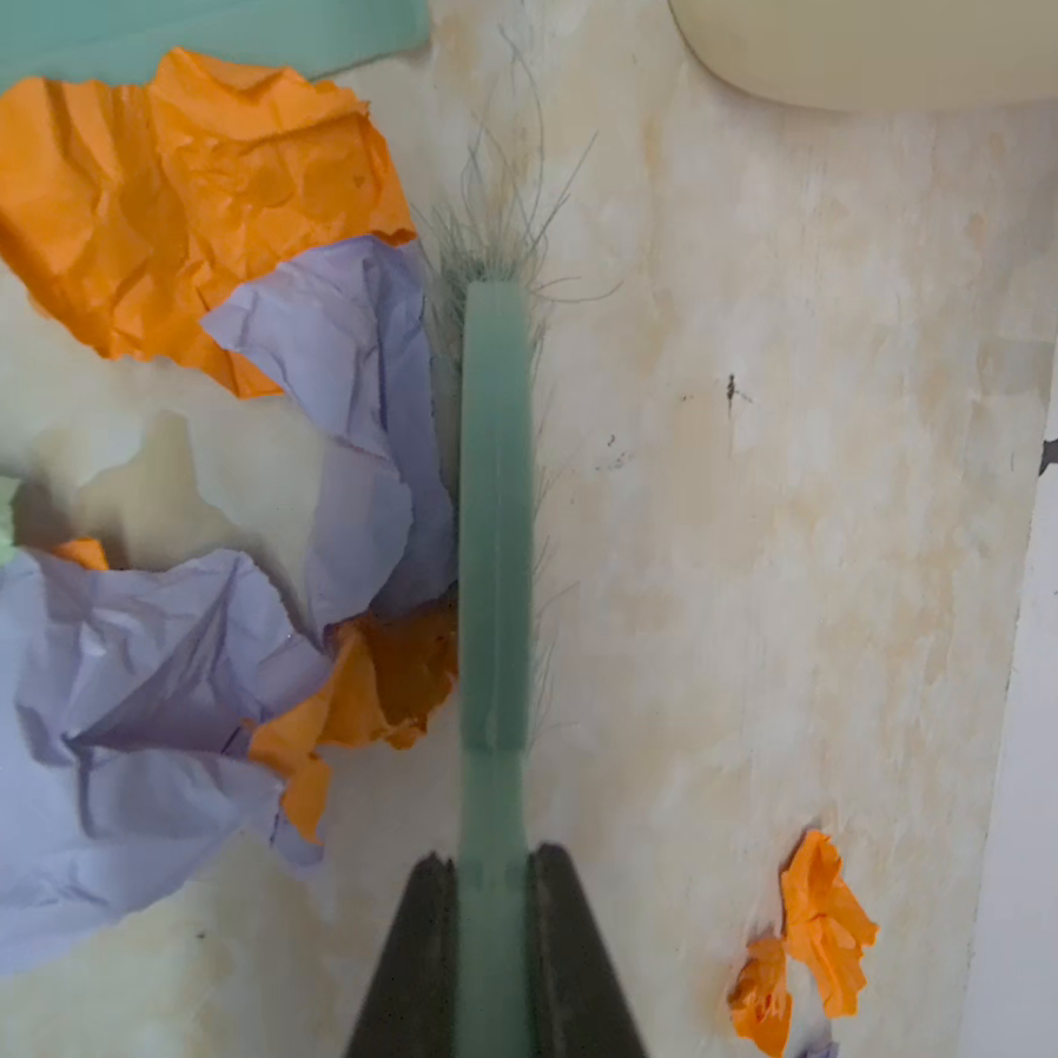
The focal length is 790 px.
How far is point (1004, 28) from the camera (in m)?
0.18
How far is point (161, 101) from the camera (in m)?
0.15
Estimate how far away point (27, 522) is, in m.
0.15
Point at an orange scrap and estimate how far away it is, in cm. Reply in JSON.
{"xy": [825, 925], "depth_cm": 34.4}
